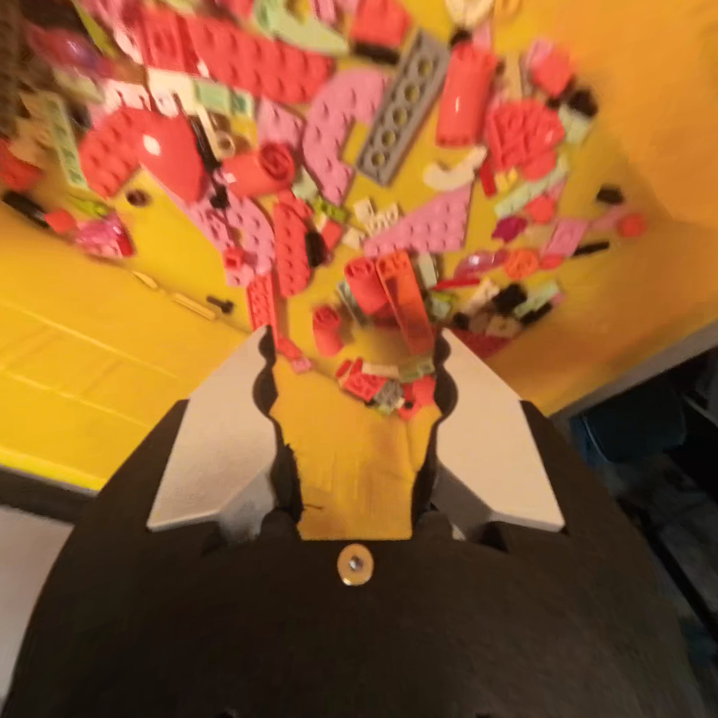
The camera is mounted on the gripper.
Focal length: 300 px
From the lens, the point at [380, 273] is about 14 cm away.
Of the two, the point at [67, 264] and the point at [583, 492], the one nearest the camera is the point at [583, 492].
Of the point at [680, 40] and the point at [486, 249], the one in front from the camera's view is the point at [680, 40].
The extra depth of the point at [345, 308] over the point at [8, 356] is 6 cm.
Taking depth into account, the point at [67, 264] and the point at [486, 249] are 20 cm apart.
